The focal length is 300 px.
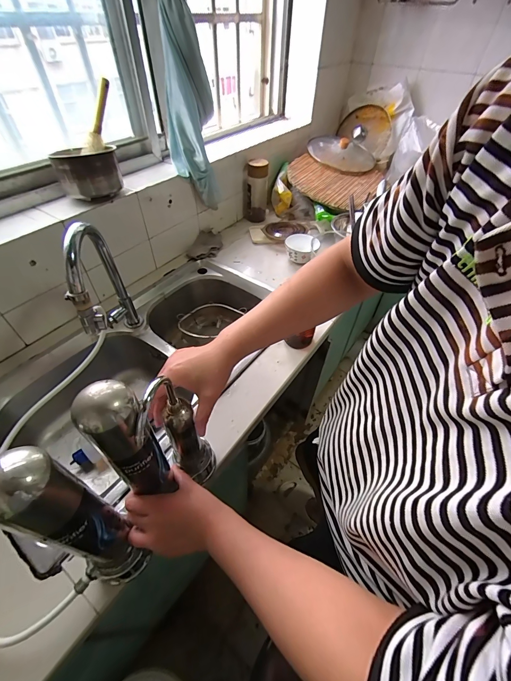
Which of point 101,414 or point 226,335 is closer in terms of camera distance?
point 101,414

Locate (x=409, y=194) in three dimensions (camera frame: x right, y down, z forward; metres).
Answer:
(0.135, -0.128, 0.263)

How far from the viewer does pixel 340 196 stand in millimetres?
1077

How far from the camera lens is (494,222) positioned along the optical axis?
18.7 centimetres

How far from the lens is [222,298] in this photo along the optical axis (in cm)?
95.6

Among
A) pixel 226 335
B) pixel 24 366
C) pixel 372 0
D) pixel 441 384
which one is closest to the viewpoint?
pixel 441 384

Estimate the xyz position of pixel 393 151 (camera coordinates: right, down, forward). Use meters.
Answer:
(0.597, -0.817, 1.296)

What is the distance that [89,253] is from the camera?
2.364 feet

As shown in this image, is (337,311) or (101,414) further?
(337,311)

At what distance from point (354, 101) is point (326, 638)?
1739mm

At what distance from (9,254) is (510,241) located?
0.783 meters

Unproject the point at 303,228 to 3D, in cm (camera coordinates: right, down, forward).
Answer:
(16.5, -39.1, 104.5)

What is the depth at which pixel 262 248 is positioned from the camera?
103.5cm

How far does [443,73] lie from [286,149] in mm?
651

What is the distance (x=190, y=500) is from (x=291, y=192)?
3.635 feet

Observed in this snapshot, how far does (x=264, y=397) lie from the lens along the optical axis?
646 millimetres

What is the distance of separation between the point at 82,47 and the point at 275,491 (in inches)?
60.20

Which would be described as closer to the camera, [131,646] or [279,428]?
[131,646]

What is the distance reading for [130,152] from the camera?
865 millimetres

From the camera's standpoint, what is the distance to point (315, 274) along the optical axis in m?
0.415

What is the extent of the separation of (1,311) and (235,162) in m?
0.789

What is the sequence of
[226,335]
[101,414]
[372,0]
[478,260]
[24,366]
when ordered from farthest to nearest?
[372,0], [24,366], [226,335], [101,414], [478,260]

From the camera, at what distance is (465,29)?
997mm
